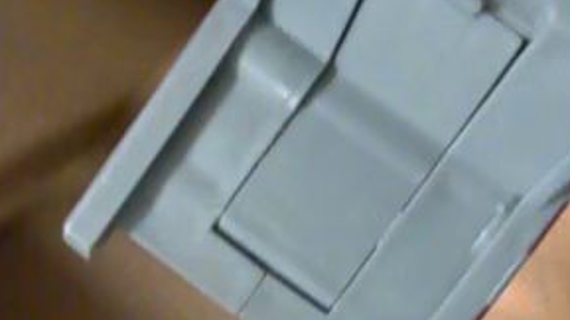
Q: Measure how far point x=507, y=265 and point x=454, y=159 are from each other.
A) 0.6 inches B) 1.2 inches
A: A
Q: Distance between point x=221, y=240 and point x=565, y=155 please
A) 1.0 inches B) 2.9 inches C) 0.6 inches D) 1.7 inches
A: D
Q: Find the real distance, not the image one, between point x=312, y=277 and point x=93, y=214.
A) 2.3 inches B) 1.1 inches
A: B
